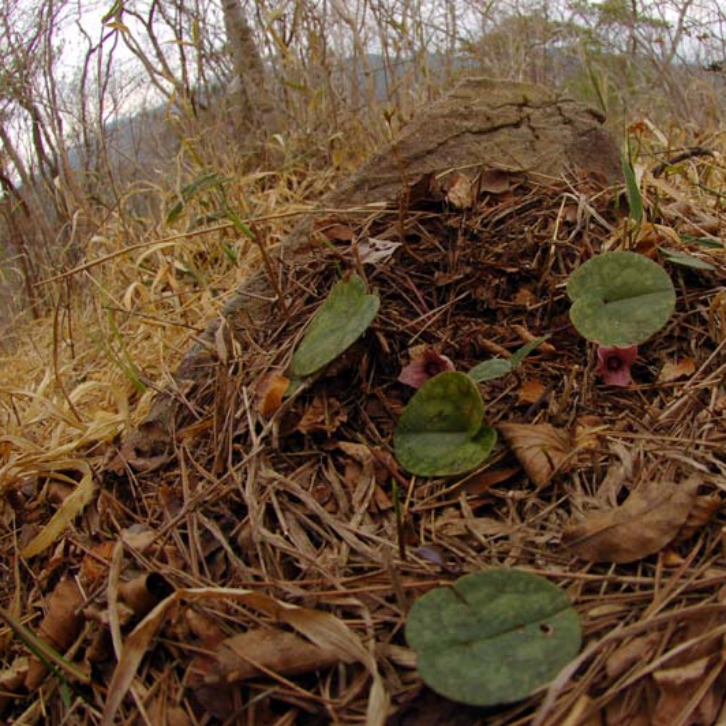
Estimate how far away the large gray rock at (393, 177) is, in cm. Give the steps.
Endpoints: (124, 439), (615, 138)
Actual size ~ 41.6 cm
Apparent size = sqrt((615 - 124)**2 + (439 - 138)**2) = 576 px
Focal length ~ 800 px
Depth = focal length * actual size / apparent size = 800 * 41.6 / 576 = 57.8 cm
